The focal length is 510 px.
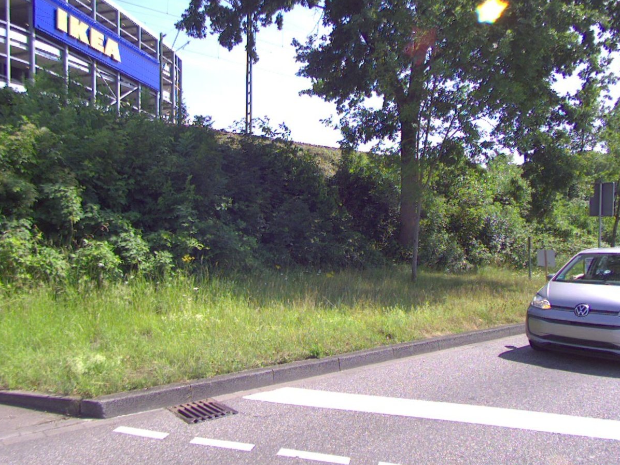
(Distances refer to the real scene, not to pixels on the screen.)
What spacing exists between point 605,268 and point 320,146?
65.6ft

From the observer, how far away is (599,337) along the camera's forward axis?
21.9 ft

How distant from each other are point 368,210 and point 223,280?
11.5 metres

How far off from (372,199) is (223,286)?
14.2 meters

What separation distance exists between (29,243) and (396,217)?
14.8m

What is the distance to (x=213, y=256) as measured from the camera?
425 inches

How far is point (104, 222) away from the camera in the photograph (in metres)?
9.53

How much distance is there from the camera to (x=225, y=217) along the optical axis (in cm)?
1290

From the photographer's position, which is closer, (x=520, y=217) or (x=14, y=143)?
(x=14, y=143)

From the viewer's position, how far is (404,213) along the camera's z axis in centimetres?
1983

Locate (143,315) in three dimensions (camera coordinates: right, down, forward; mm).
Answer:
(-2612, 1249, 7840)

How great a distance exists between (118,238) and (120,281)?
782 millimetres

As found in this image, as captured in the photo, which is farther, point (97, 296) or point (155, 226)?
point (155, 226)

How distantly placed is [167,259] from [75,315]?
2323 mm

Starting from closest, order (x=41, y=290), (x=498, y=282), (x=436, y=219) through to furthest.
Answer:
1. (x=41, y=290)
2. (x=498, y=282)
3. (x=436, y=219)

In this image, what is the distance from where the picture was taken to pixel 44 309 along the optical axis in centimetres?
716

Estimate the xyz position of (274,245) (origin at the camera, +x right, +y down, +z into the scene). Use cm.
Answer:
(-90, 31, 1298)

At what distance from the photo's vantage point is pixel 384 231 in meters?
20.8

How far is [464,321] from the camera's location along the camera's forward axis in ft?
29.6

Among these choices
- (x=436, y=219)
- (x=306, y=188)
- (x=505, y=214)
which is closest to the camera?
(x=306, y=188)

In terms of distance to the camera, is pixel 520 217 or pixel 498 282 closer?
pixel 498 282

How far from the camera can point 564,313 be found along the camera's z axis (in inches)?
277

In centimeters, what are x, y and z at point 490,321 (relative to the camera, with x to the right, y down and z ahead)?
(311, 150, 924)
